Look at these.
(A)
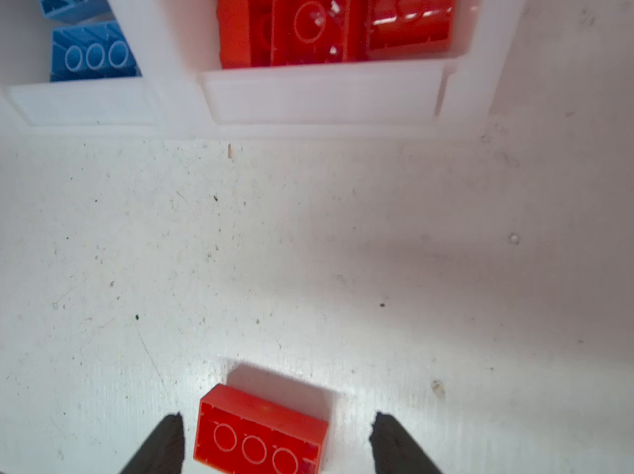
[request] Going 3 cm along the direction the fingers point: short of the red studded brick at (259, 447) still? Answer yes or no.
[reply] Yes.
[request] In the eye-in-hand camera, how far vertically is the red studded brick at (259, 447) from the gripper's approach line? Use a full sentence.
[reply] In the wrist camera image, the vertical offset of the red studded brick at (259, 447) from the gripper's pointing line is 6.9 cm down.
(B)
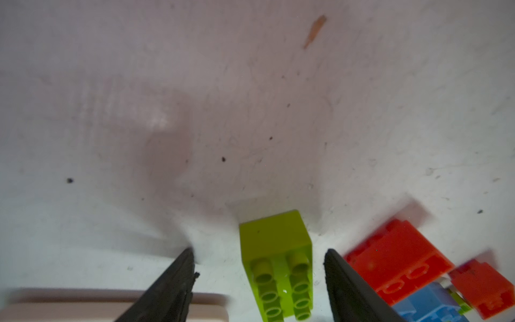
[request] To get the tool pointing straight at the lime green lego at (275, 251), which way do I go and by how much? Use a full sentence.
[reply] In its own frame, the gripper should go toward the lime green lego at (275, 251) by 0.8 cm to the right and 1.9 cm up.
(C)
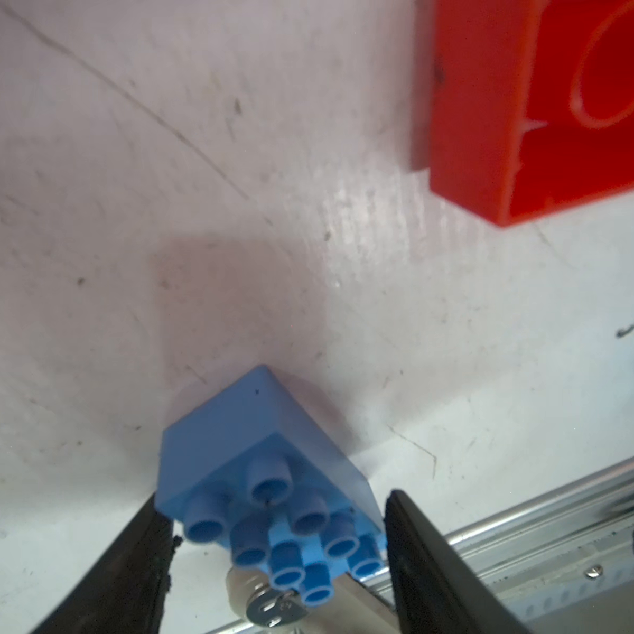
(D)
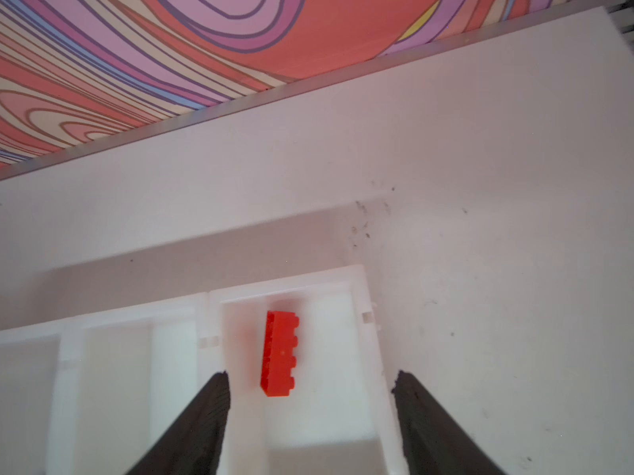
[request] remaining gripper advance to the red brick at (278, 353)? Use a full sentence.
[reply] Along the tool axis, the red brick at (278, 353) sits beyond the tool tip by 9.7 cm.
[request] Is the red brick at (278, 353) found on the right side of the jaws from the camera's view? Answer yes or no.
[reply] No.
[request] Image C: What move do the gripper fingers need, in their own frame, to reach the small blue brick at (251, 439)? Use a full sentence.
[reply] The end effector reaches the small blue brick at (251, 439) with its fingertips after moving 0.5 cm to the left, 3.4 cm up and 0.8 cm back.
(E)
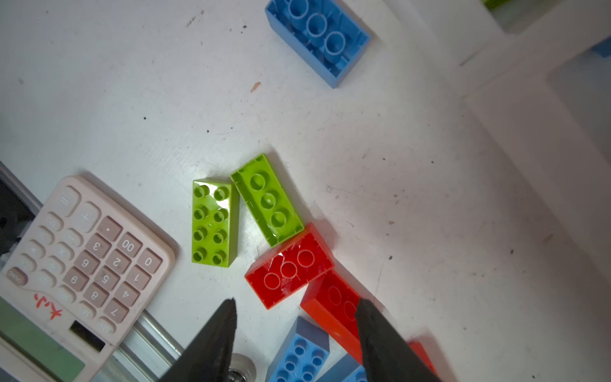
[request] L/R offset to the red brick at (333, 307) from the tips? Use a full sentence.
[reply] Lining my fingers up with the red brick at (333, 307) takes a sideways move of 3.0 cm to the right.
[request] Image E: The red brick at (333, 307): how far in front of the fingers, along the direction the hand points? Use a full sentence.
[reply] In the gripper's forward direction, the gap from the tips to the red brick at (333, 307) measures 4.1 cm.
